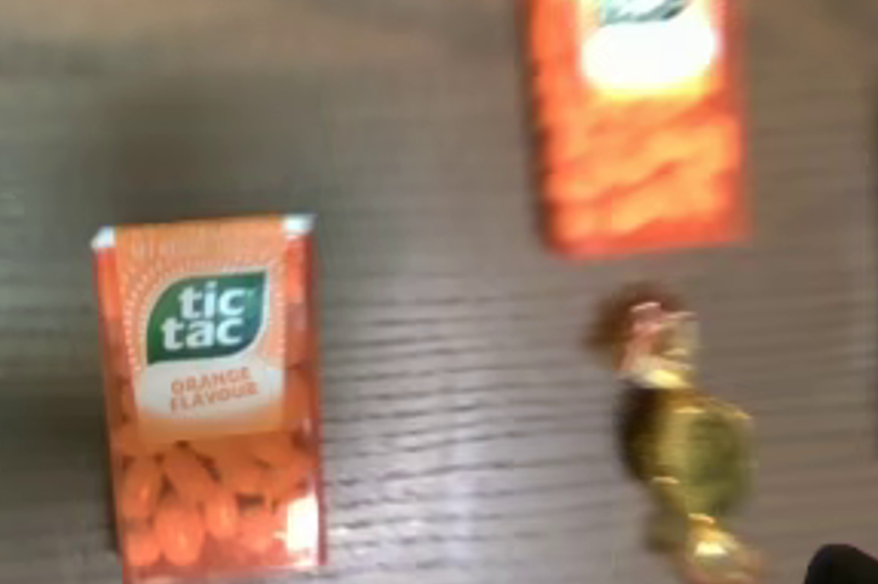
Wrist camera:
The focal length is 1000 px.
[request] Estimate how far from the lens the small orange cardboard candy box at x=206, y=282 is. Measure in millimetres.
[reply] 170
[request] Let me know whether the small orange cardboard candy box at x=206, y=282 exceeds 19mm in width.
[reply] yes
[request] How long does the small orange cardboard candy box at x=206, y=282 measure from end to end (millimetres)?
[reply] 63
